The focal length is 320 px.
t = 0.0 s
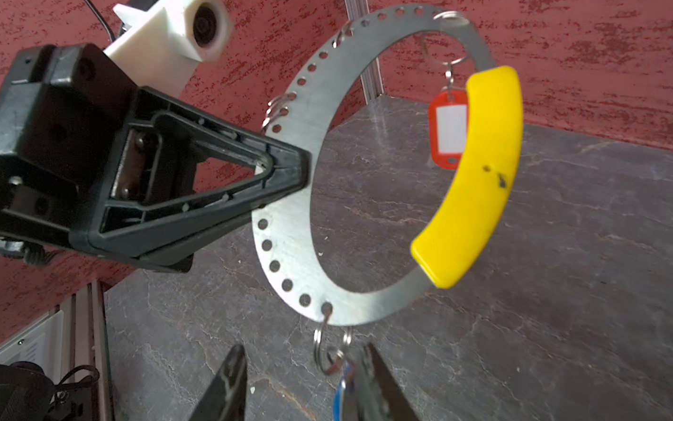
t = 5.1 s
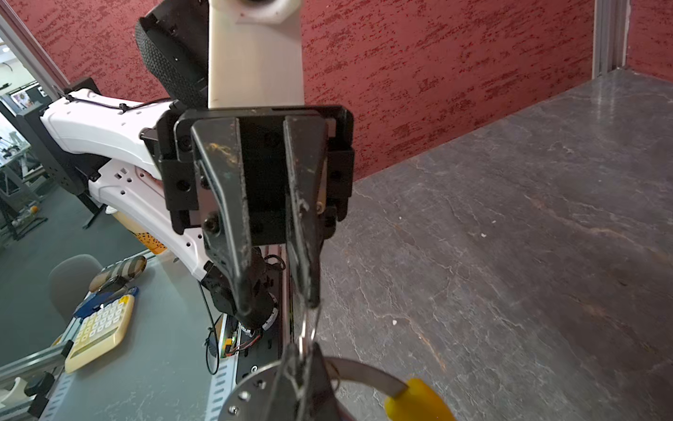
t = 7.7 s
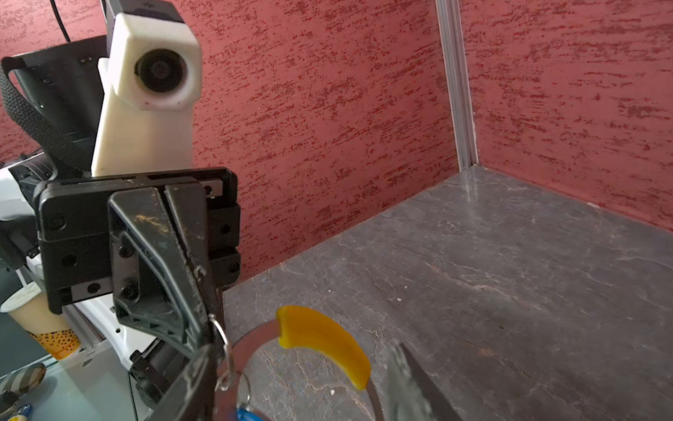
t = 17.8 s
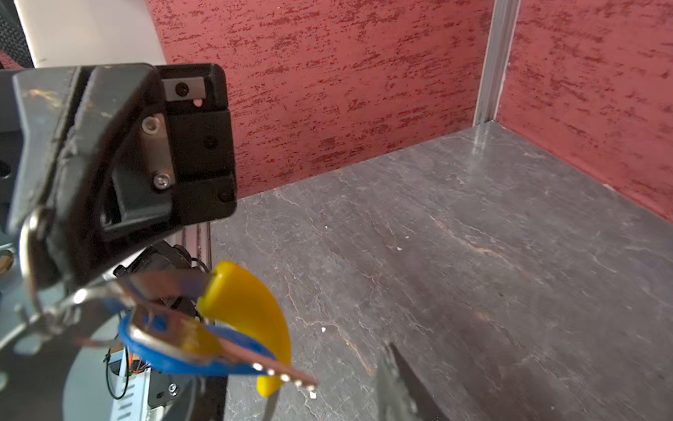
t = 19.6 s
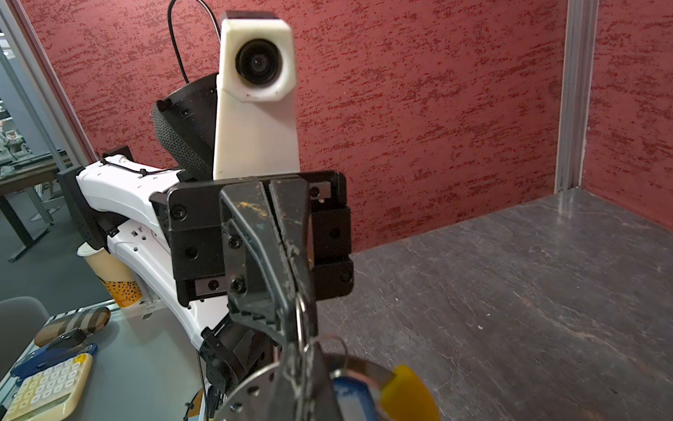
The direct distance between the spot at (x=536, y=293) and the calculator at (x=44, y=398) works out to 33.5 inches.
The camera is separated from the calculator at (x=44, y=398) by 20.5 inches.
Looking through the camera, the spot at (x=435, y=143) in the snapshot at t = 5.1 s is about 30.1 inches away.
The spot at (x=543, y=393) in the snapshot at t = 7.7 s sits 16.5 inches from the camera.
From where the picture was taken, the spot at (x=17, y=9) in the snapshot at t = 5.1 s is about 18.9 inches away.
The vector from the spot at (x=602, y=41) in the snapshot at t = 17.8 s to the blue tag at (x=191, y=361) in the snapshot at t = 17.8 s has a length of 29.9 inches.
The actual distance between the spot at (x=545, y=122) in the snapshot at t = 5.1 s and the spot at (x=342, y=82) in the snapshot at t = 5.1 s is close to 15.2 inches.
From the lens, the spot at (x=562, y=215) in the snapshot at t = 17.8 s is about 23.3 inches away.
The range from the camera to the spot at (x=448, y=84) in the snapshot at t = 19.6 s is 26.9 inches.
